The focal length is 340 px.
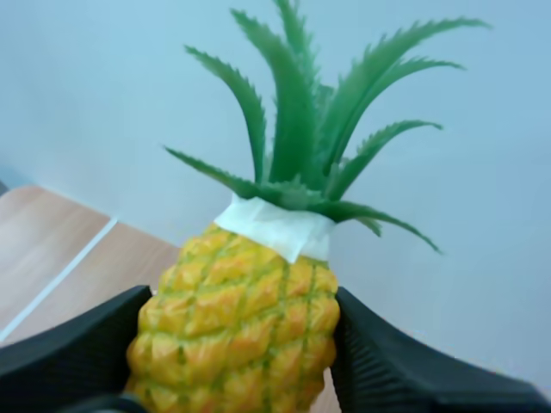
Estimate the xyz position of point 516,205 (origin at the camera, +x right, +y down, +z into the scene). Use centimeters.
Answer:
(16.2, -0.3, 22.4)

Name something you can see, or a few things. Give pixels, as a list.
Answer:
- green leaves (301,129)
- white band (274,227)

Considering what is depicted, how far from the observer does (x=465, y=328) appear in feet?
1.150

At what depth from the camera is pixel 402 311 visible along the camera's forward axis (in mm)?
379

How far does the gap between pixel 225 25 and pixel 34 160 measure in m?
0.482

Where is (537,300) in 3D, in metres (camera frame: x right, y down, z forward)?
(0.219, 0.077, 0.279)

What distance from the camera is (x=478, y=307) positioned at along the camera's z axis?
0.318m

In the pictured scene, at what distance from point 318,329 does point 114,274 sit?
494 mm

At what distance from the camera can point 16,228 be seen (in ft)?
1.839

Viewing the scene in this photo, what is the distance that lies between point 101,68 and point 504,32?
303 millimetres

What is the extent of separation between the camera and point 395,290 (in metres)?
0.356

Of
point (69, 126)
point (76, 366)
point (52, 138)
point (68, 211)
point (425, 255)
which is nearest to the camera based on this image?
point (76, 366)

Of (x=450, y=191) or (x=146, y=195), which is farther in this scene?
(x=146, y=195)

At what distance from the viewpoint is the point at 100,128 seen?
37.4 centimetres

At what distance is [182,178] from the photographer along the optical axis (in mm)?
379

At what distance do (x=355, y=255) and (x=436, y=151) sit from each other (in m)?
0.153

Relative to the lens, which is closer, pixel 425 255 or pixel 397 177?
pixel 397 177

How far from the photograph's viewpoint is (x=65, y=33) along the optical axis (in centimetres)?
28.2
